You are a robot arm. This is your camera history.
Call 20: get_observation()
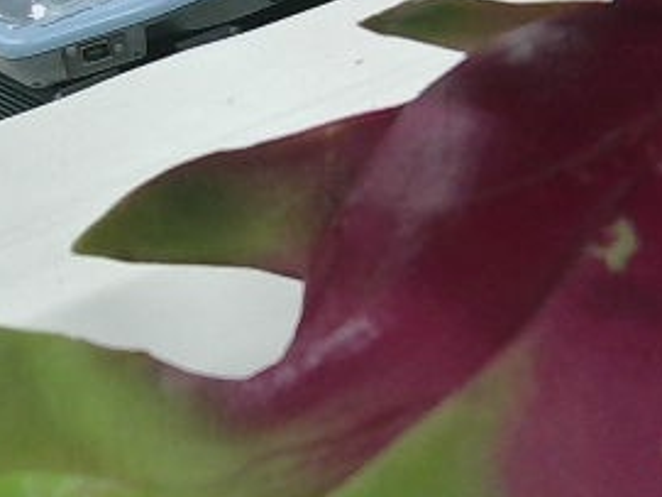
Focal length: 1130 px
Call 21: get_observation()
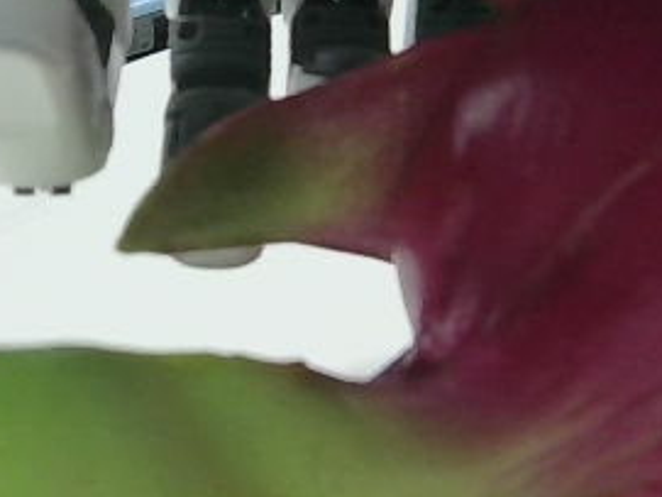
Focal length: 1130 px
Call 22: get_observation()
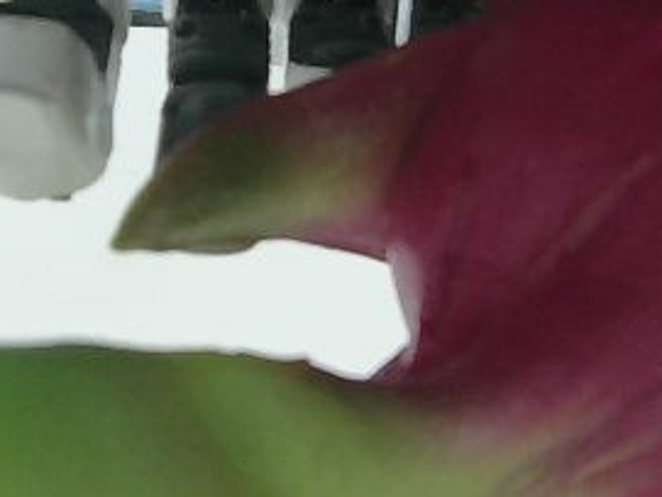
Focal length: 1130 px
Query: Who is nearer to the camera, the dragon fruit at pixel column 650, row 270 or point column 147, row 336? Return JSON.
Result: {"answer": "dragon fruit at pixel column 650, row 270"}
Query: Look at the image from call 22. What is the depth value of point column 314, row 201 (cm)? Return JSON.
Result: {"answer_cm": 11.9}
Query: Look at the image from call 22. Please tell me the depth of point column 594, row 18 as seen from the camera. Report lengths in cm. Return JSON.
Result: {"answer_cm": 11.1}
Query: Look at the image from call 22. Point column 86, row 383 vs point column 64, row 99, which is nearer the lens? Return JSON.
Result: {"answer": "point column 86, row 383"}
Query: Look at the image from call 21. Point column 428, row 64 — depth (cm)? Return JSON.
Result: {"answer_cm": 11.8}
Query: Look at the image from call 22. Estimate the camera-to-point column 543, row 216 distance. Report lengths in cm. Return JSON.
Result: {"answer_cm": 11.0}
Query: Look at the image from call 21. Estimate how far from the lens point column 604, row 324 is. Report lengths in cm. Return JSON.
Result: {"answer_cm": 10.9}
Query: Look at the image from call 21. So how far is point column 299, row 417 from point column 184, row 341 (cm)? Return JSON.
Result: {"answer_cm": 19.4}
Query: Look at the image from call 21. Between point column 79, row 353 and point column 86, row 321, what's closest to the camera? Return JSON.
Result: {"answer": "point column 79, row 353"}
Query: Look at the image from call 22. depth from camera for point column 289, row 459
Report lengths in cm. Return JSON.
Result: {"answer_cm": 9.4}
